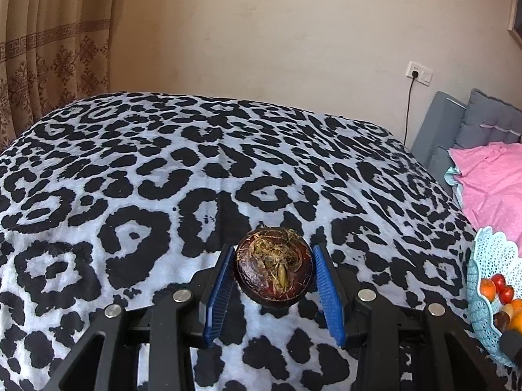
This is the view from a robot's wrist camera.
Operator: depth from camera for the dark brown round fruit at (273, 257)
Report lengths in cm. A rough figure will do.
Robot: 11 centimeters
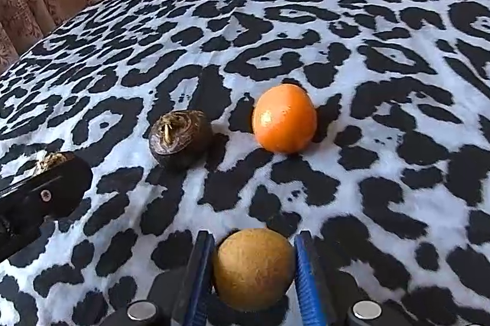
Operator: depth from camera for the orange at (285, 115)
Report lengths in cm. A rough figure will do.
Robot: 20 centimeters
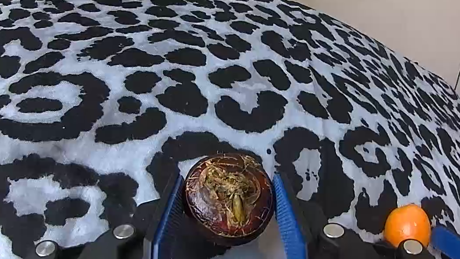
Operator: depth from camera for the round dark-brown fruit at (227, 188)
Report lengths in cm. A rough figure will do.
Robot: 11 centimeters
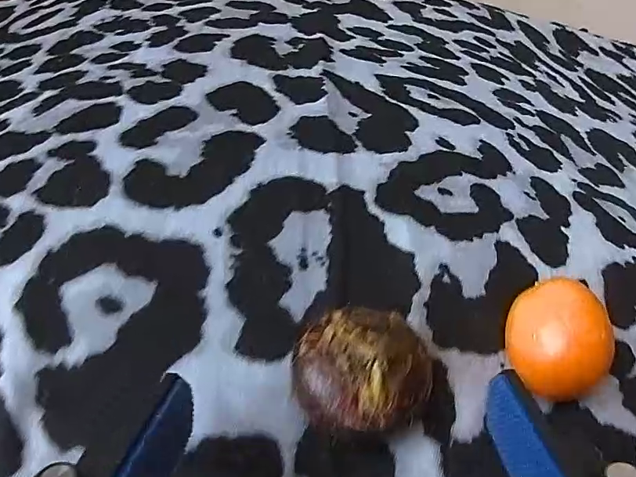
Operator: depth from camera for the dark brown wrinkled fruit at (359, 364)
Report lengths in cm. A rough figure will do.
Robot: 13 centimeters
